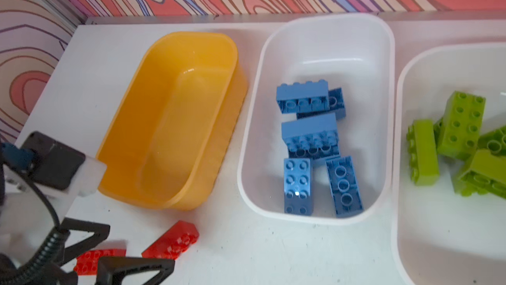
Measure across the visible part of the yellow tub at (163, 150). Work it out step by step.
Real size ≈ 17.0 cm
Opposite edges: (123, 99), (230, 138)
Apparent size = √((230 − 123)² + (138 − 99)²) = 114 px
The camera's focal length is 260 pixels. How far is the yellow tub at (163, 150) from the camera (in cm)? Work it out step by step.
Distance from the camera = focal length × real size ÷ apparent size = 260 × 17.0 ÷ 114 = 38.8 cm
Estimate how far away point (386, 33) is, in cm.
30.6
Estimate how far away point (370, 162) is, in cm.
32.3
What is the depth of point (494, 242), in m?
0.266
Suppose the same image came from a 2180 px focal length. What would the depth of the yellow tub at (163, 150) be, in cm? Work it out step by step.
Distance from the camera = focal length × real size ÷ apparent size = 2180 × 17.0 ÷ 114 = 325.1 cm
